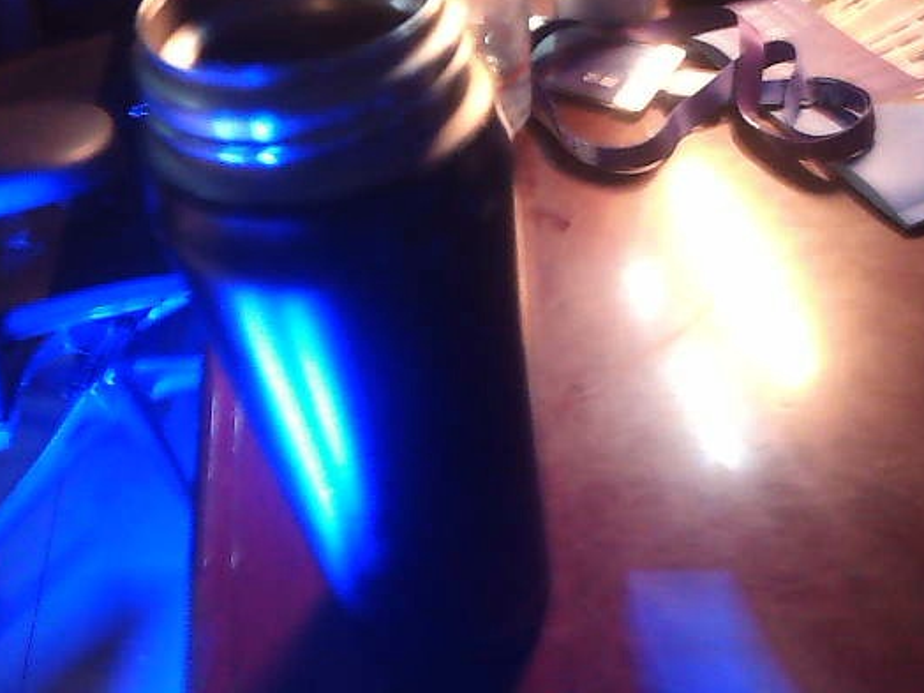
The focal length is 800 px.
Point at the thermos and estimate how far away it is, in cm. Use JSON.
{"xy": [350, 304], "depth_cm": 12.8}
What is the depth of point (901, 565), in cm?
25.2
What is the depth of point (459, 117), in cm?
12.6
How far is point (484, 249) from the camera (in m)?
0.138
